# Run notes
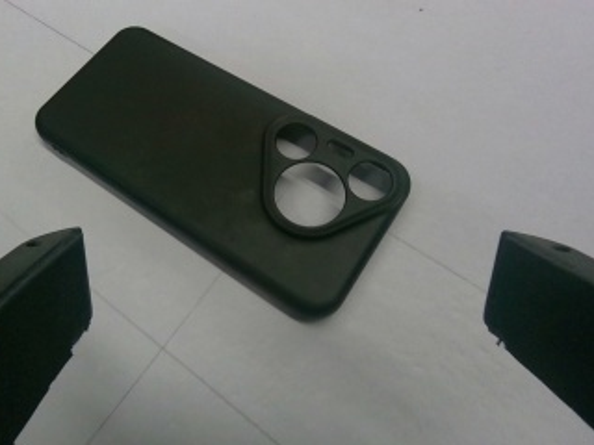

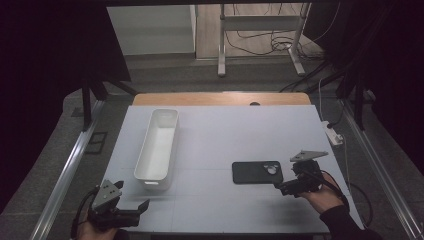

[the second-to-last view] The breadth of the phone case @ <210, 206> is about 0.076m.
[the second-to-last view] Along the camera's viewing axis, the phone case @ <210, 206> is 0.169m out.
